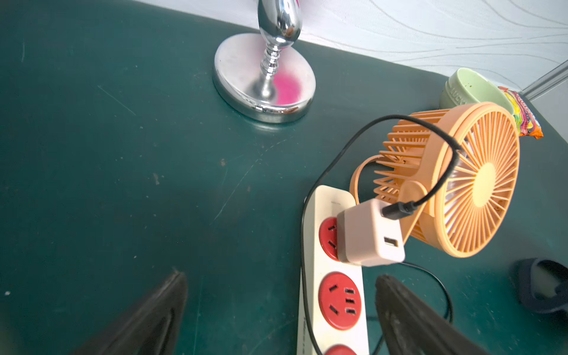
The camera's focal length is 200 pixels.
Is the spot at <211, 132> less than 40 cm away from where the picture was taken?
yes
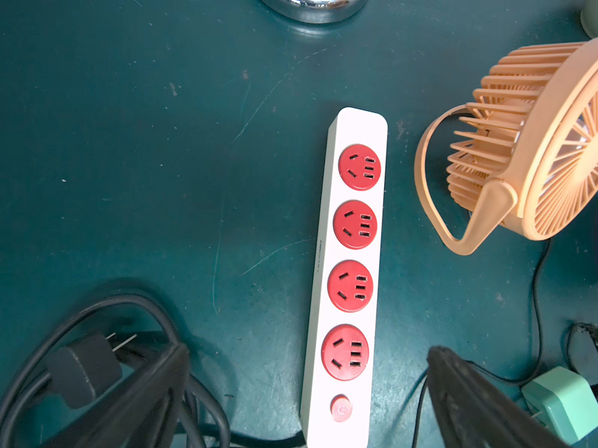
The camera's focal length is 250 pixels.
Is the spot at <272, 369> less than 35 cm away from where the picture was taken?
yes
